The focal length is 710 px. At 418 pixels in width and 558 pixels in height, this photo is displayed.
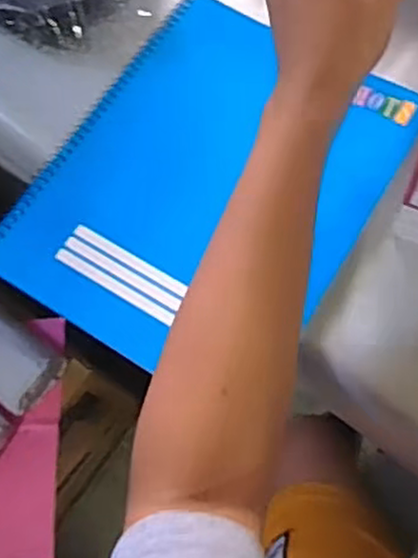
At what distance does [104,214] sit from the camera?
1.514ft

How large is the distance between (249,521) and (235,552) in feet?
0.104

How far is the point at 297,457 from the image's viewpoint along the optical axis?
29.40 inches

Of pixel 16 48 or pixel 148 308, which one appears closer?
pixel 148 308

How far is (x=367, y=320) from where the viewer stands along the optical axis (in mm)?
432

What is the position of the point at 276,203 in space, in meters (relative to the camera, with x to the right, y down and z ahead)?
(0.032, -0.036, 0.334)

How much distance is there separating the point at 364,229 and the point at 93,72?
0.747 ft

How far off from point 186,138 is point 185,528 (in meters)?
0.262

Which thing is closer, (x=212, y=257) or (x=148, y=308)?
(x=212, y=257)

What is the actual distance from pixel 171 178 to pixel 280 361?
0.182m

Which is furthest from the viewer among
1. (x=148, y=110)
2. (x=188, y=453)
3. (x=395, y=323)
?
(x=148, y=110)

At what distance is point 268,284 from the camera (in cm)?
33.4

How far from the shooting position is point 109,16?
0.505 metres

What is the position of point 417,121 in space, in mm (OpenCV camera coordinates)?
(139, -105, 454)

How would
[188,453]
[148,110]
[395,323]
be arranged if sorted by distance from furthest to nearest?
[148,110] > [395,323] > [188,453]

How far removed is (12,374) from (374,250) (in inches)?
19.94

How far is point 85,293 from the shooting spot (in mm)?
443

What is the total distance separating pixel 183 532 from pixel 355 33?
0.760 ft

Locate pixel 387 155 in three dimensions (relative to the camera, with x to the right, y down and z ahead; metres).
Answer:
(0.116, -0.081, 0.449)

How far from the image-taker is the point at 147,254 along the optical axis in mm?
453

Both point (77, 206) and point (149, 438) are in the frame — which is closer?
point (149, 438)

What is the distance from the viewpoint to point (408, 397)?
16.83 inches

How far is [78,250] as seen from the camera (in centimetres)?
45.2
